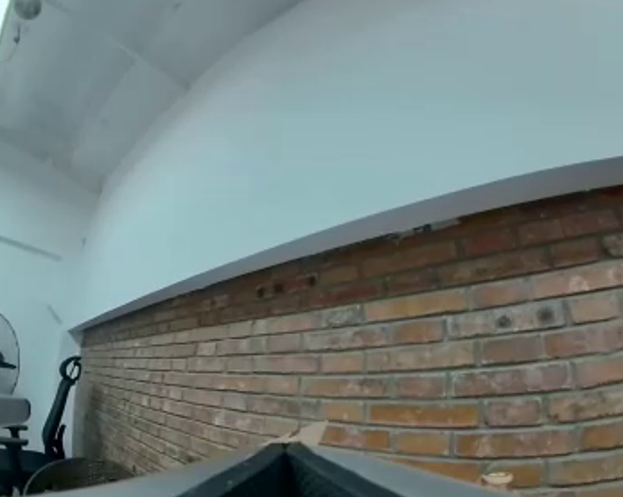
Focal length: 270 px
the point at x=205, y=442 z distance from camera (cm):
70
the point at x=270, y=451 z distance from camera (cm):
8
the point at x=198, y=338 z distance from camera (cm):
93
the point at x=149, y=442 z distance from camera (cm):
85
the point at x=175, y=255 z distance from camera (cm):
98
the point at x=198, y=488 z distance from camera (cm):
5
